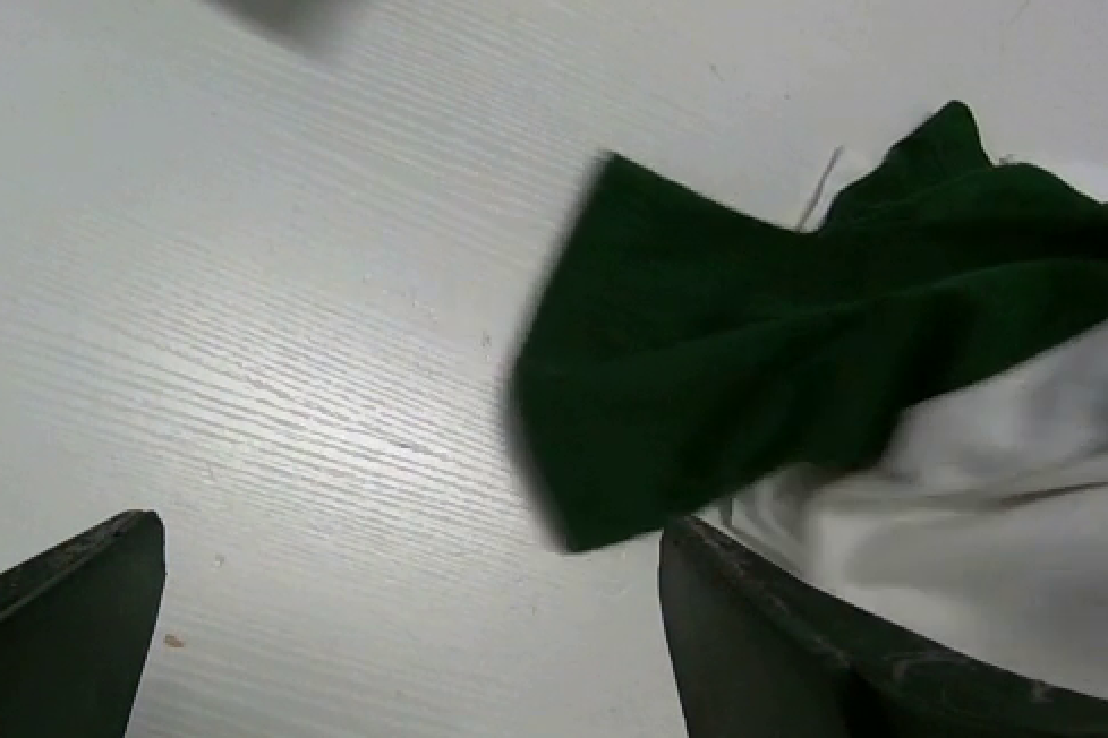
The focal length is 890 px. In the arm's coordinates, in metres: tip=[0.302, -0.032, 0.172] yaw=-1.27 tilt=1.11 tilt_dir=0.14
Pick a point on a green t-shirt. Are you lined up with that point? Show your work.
Green t-shirt: pixel (751, 358)
Where the gripper would land, going straight down: (277, 572)
Gap right in the image ≈ 0.164 m
Gap up in the image ≈ 0.079 m
Image right, in the arm's axes = (cos(yaw), sin(yaw)) = (cos(-1.27), sin(-1.27)) = (0.296, -0.955)
Image up, in the arm's axes = (-sin(yaw), cos(yaw)) = (0.955, 0.296)
Move = gap right × image right + gap up × image up = 0.164 × (0.296, -0.955) + 0.079 × (0.955, 0.296) = (0.124, -0.133) m
New position = tip + move = (0.302, -0.032) + (0.124, -0.133) = (0.426, -0.165) m
Distance to move = √(0.124² + (-0.133)²) = 0.182 m
Lined up (within 0.02 m)? 0.182 ≥ 0.02, so no
